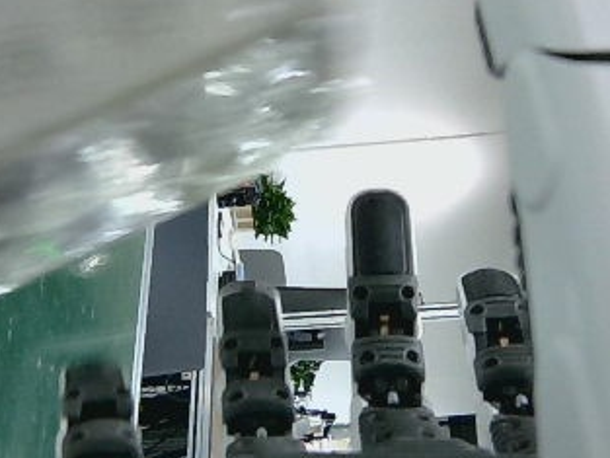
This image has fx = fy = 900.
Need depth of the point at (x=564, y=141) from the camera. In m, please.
Looks like 0.083 meters.
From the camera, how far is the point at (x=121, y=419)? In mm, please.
I'd estimate 221 millimeters.
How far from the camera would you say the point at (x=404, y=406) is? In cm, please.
It's about 20.4 centimeters away.
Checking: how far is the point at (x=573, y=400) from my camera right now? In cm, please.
About 7.8 centimeters from the camera.
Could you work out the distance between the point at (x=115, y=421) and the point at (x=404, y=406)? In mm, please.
Just about 70 millimeters.
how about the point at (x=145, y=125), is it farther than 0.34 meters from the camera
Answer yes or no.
no
